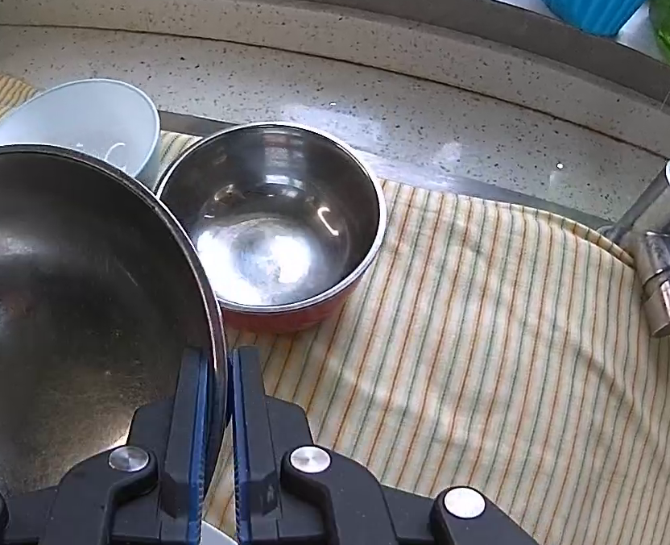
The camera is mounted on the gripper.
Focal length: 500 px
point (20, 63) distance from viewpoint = 15.2 in
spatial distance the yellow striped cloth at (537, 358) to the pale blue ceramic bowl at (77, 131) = 12.0 in
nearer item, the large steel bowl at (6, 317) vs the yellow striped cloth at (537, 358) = the large steel bowl
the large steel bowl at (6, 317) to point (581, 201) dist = 15.1 in
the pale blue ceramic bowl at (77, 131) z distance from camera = 10.6 in
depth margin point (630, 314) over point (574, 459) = 1.5 in
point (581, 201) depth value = 14.1 in
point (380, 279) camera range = 11.0 in
